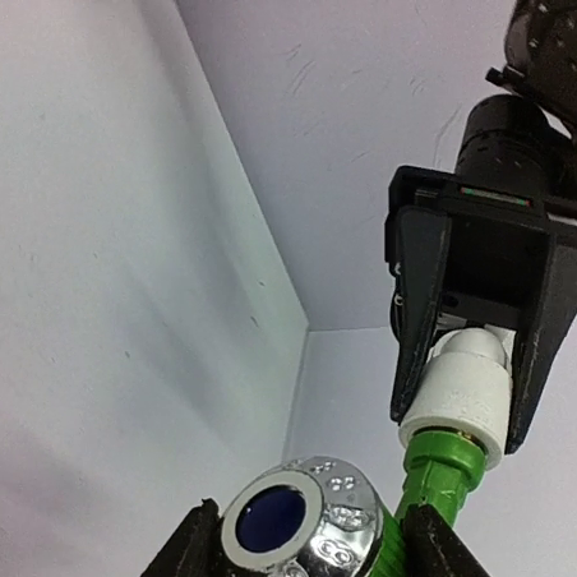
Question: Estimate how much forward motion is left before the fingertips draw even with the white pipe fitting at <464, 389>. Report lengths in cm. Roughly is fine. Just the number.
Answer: 5

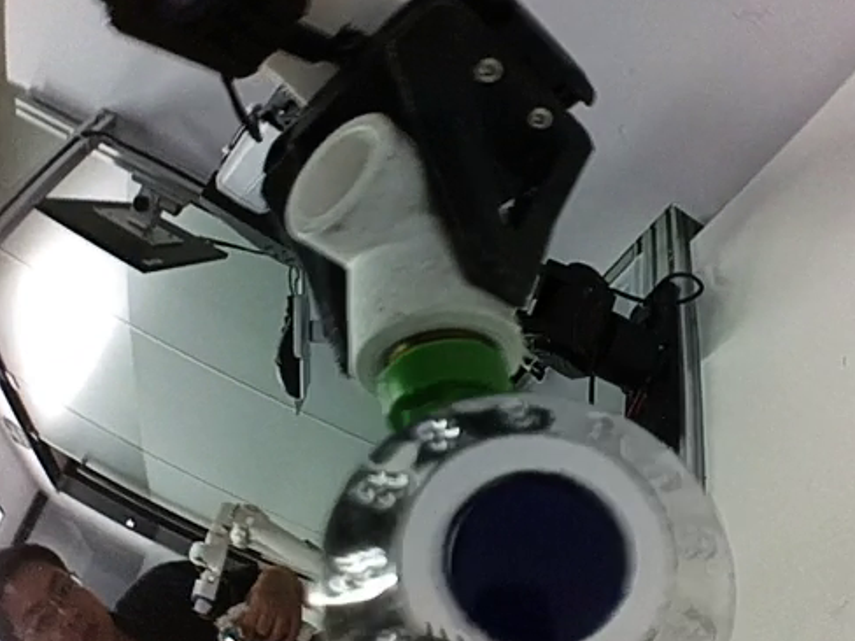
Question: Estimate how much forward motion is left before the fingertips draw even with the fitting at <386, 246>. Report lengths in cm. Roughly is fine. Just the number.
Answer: 6

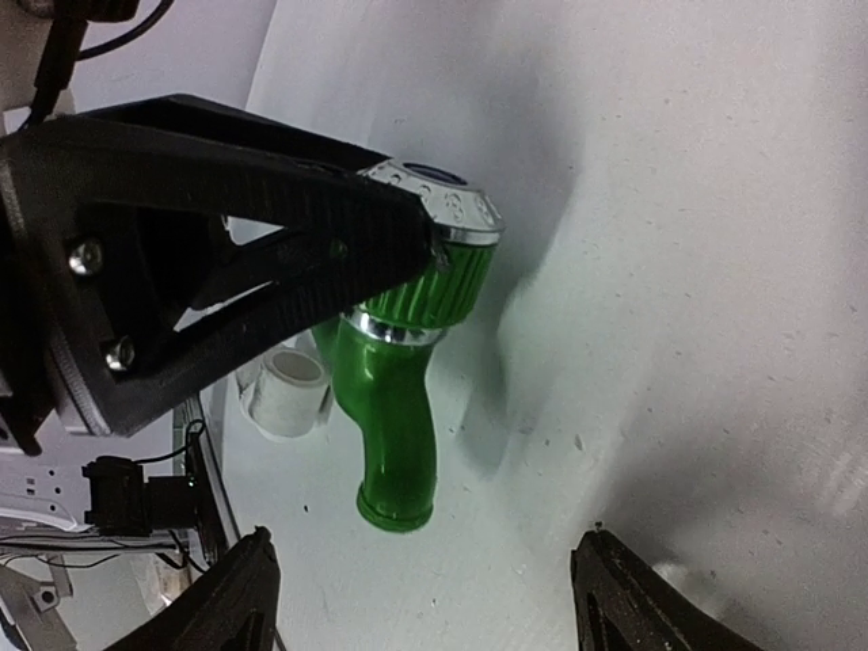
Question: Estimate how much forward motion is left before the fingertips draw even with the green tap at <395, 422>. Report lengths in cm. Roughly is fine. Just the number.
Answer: 3

